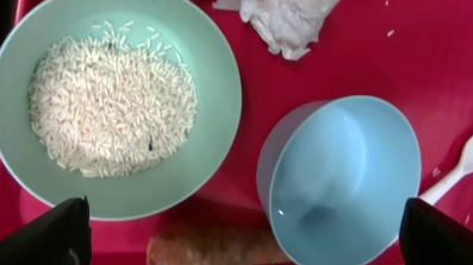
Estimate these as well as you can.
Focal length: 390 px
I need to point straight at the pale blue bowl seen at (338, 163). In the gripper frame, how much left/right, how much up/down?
right 6.9 cm and down 11.5 cm

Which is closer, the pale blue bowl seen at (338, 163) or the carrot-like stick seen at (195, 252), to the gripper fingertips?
the carrot-like stick

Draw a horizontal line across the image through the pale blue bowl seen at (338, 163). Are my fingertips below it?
yes

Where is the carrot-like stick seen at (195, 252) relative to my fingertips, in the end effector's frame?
left 3.0 cm, down 11.5 cm and forward 8.6 cm

